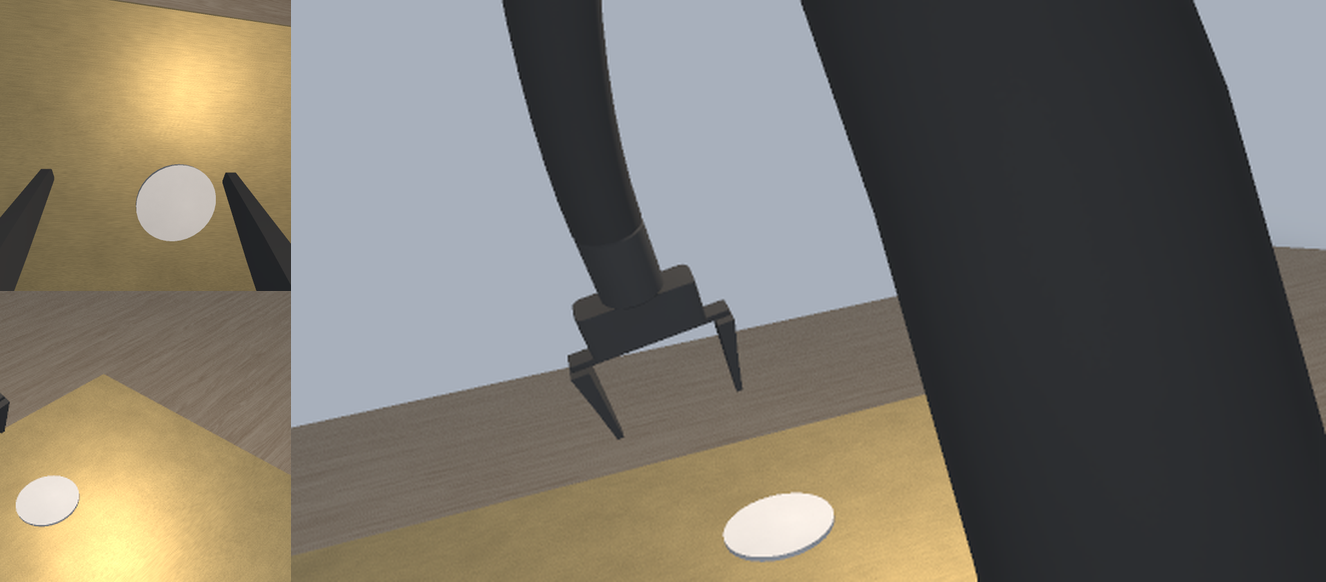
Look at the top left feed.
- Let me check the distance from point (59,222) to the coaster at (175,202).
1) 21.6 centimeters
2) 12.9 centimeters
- 2) 12.9 centimeters
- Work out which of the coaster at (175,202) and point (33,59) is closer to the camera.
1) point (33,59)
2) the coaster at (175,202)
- 1) point (33,59)
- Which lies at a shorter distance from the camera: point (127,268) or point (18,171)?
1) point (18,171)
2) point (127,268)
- 1) point (18,171)
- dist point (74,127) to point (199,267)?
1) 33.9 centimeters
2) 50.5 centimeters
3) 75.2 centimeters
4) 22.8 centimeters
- 4) 22.8 centimeters
